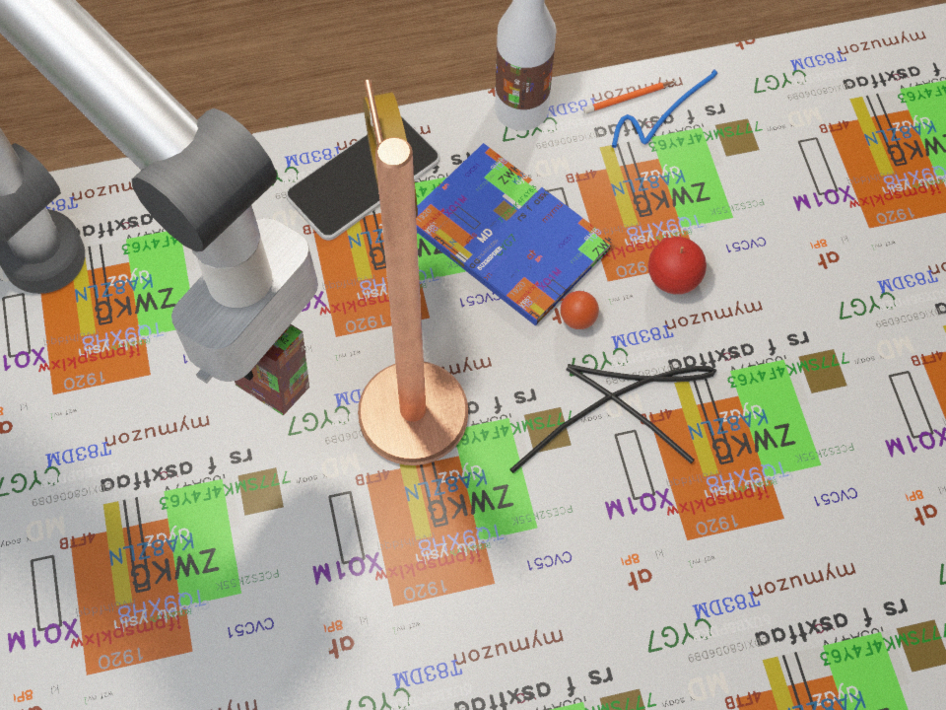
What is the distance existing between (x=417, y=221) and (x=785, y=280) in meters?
0.392

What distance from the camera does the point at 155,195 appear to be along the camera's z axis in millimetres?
941

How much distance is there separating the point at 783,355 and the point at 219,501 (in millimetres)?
587

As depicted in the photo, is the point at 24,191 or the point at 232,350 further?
the point at 24,191

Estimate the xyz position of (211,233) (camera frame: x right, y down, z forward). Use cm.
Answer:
(-17.1, -8.0, 94.8)

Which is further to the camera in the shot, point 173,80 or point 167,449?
point 173,80

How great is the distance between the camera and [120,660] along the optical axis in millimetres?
1344

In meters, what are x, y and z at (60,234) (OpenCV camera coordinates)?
(-0.425, -0.125, 1.494)

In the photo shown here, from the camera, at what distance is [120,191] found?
1557 millimetres

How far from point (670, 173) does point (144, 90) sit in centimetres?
76.4

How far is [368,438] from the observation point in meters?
1.426

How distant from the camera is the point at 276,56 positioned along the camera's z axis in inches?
93.67

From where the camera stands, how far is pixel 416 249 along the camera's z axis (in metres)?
1.135

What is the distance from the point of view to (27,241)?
1.438m

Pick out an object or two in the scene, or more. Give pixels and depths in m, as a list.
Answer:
- pen [627,97]: 1.606 m

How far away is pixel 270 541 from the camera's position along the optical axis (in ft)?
4.570

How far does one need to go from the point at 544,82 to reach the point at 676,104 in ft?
0.555

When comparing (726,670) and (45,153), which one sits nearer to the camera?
(726,670)
